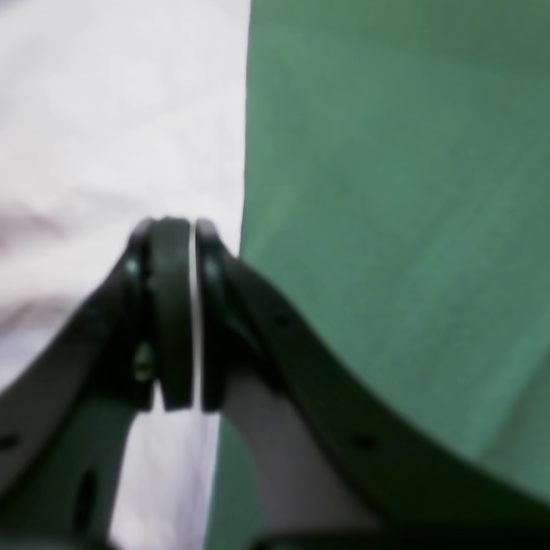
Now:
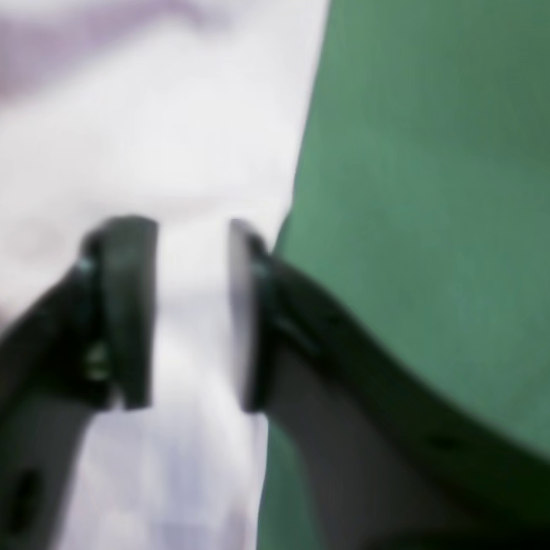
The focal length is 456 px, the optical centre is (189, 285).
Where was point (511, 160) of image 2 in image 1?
[429, 54]
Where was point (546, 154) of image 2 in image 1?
[459, 49]
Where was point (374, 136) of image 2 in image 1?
[307, 34]
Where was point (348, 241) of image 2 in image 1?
[286, 129]
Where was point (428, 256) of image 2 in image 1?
[358, 141]
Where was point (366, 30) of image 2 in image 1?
out of view
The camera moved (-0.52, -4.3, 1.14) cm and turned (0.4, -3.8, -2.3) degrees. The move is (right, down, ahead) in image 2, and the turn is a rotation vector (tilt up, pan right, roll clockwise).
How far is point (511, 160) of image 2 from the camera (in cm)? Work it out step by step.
Same point in image 1: (429, 54)
Lens distortion: small
With the camera's turn undone = (429, 54) rotated by (-0.4, 3.8, 2.3) degrees = (478, 60)
Disparity in y = 60 − 160 = -100 px
Pixels from centre = 60 − 285 = -225 px
Depth = (focal length × move down − pixels from centre × move ahead) ÷ disparity = (456 × (-4.3) − (-225) × 1.14) ÷ (-100) = (-1960.8 − (-256.5)) ÷ (-100) = -1704.3 ÷ (-100) = 17.0 cm
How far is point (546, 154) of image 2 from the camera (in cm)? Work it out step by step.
Same point in image 1: (459, 49)
Lens distortion: small
With the camera's turn undone = (459, 49) rotated by (-0.4, 3.8, 2.3) degrees = (510, 55)
Disparity in y = 55 − 154 = -99 px
Pixels from centre = 55 − 285 = -230 px
Depth = (focal length × move down − pixels from centre × move ahead) ÷ disparity = (456 × (-4.3) − (-230) × 1.14) ÷ (-99) = (-1960.8 − (-262.2)) ÷ (-99) = -1698.6 ÷ (-99) = 17.2 cm
